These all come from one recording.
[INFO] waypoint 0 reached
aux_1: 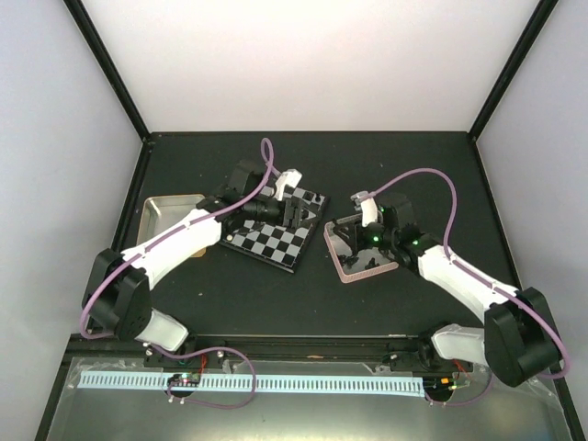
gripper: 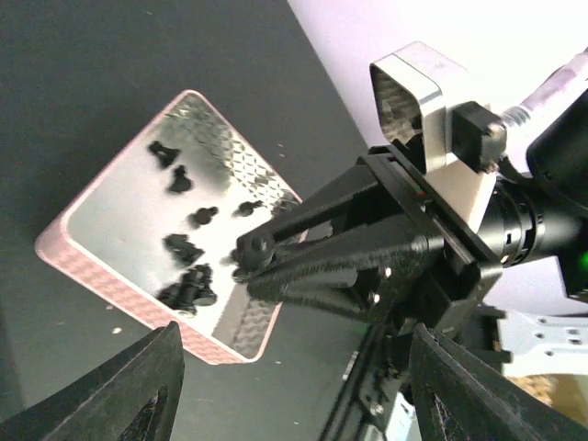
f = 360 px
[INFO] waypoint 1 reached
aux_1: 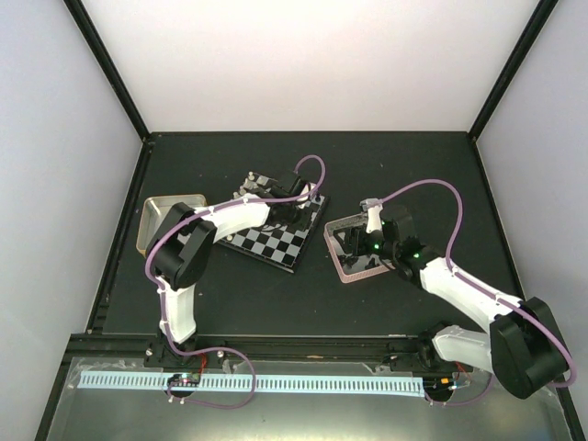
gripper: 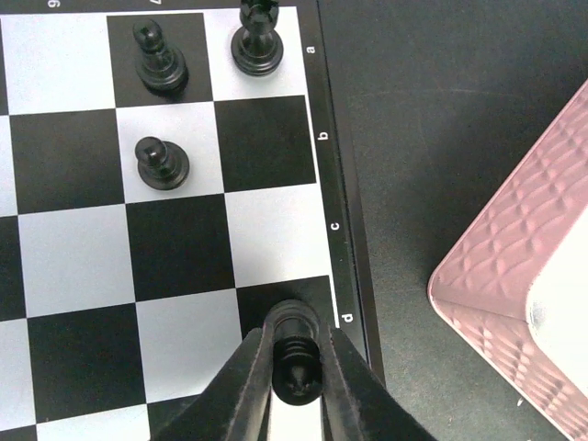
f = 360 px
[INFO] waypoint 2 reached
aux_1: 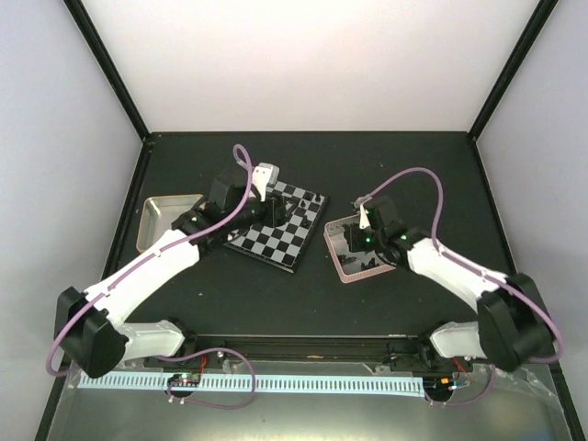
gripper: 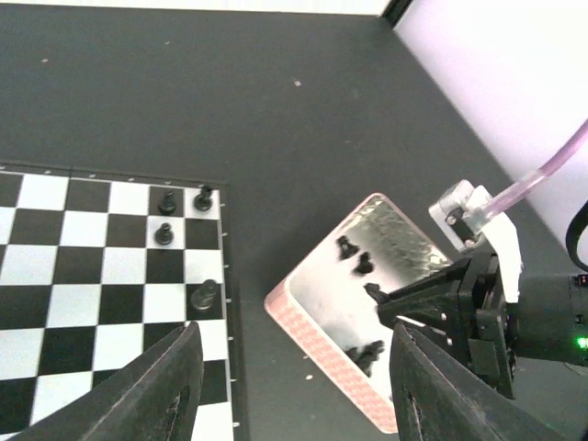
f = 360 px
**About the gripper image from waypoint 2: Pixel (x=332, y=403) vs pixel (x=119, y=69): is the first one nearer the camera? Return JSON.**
{"estimate": true}

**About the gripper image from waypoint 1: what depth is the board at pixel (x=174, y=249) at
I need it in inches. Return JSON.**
{"estimate_in": 4.6}

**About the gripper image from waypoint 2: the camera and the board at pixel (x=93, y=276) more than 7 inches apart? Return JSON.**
{"estimate": true}

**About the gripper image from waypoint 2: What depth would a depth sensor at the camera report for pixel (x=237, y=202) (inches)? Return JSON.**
{"estimate_in": 14.9}

